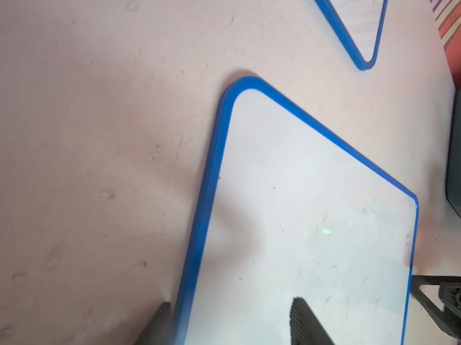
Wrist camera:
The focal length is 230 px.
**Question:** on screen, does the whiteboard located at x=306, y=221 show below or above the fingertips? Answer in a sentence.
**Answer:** In the image, the whiteboard located at x=306, y=221 is above the fingertips.

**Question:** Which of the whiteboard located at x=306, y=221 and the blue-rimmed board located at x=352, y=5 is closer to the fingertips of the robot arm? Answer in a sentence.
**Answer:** I'd say the whiteboard.

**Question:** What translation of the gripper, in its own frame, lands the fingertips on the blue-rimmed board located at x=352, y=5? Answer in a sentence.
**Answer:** Move the gripper 9.9 cm to the right, 12.5 cm up and 15.6 cm forward.

